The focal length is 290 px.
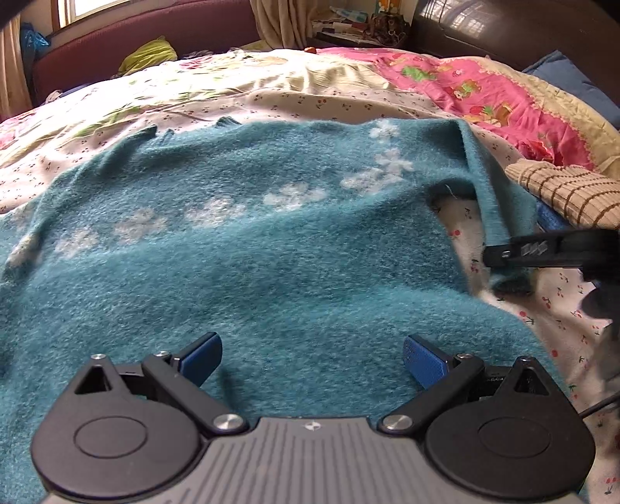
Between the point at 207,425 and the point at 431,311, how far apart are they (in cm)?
14.7

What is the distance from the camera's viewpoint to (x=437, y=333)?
0.514 ft

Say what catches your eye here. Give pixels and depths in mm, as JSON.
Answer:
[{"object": "teal sweater", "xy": [240, 248], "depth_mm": 203}, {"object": "bed", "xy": [294, 104], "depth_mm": 400}]

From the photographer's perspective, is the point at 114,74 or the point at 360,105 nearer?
the point at 360,105

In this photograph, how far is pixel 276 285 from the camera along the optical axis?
0.185m

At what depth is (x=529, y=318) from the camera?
0.187 meters

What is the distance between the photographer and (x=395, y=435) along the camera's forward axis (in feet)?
0.187

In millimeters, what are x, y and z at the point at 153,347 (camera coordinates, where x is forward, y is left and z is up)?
(149, 95, -46)

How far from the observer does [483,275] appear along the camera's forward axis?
222mm

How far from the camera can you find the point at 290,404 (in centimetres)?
13.5

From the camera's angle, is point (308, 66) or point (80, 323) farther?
point (308, 66)

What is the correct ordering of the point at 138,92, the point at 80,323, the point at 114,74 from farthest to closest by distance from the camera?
the point at 114,74 > the point at 138,92 > the point at 80,323

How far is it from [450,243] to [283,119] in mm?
304

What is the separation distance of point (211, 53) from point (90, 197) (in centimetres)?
163.7

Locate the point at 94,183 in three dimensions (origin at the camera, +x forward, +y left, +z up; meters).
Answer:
(0.243, 0.242, 0.095)

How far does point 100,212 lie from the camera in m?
0.225

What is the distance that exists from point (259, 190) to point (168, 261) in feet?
0.358

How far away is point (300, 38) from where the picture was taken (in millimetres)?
1343
